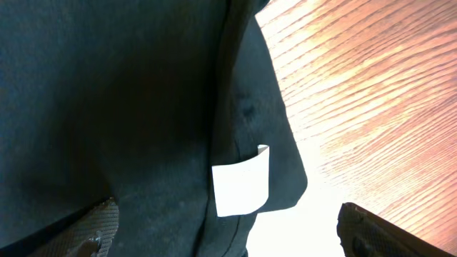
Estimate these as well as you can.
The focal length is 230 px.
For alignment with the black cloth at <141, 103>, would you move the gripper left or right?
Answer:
Left.
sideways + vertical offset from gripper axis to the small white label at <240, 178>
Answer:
10 millimetres to the right, 48 millimetres down.
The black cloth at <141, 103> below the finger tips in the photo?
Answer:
No.
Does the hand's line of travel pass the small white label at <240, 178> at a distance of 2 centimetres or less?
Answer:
No.
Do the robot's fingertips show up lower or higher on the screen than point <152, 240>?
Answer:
Higher.
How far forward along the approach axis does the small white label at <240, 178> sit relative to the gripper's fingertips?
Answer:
About 82 millimetres.
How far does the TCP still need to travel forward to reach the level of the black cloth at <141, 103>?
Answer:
About 83 millimetres.
